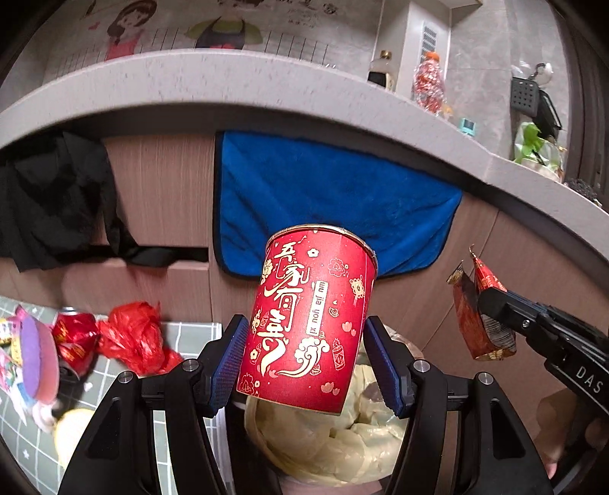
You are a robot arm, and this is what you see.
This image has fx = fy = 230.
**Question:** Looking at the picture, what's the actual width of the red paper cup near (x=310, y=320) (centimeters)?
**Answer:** 5.1 centimeters

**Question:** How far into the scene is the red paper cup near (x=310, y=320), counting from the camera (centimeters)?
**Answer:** 9.1 centimeters

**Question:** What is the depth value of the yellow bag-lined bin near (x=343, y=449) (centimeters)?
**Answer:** 17.5 centimeters

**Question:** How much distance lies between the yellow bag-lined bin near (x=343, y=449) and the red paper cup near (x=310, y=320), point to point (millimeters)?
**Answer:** 193 millimeters

